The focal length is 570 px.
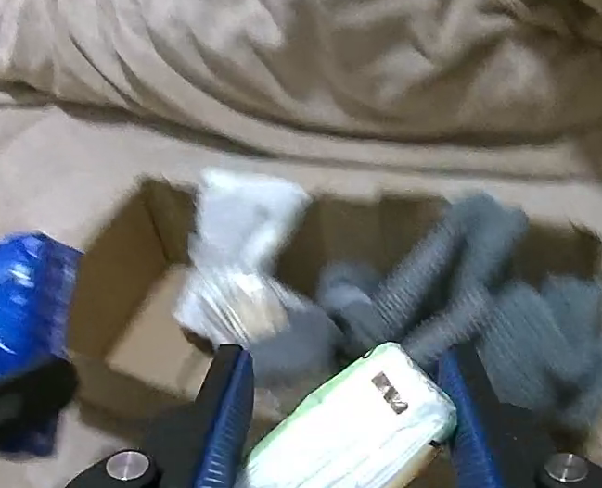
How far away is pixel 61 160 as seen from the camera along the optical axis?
1.742 ft

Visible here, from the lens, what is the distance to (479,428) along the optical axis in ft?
0.294

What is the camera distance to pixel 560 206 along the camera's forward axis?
345 mm

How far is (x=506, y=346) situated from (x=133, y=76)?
0.439 m

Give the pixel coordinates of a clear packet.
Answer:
(227,311)

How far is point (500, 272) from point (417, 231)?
60mm

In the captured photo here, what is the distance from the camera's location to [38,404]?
15.3 cm

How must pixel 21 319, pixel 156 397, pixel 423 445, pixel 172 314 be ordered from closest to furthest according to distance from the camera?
1. pixel 423 445
2. pixel 21 319
3. pixel 156 397
4. pixel 172 314

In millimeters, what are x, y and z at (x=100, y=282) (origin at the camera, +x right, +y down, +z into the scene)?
(-111, 22, 303)

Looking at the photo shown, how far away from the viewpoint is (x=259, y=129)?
1.493 ft

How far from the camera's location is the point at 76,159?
1.719 ft

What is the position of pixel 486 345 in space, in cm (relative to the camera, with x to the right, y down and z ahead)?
(6.7, 3.8, 19.9)

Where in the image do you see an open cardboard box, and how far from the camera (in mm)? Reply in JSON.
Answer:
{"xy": [132, 333], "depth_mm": 325}

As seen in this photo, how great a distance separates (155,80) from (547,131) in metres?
0.338

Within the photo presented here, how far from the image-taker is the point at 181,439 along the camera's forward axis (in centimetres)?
8.8

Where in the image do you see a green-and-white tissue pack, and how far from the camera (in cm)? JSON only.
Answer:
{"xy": [343, 458], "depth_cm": 10.4}

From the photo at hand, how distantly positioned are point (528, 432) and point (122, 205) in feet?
0.886

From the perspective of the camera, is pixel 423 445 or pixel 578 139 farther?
pixel 578 139

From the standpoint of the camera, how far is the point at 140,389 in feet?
0.741

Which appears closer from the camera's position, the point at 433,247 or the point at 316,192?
the point at 433,247
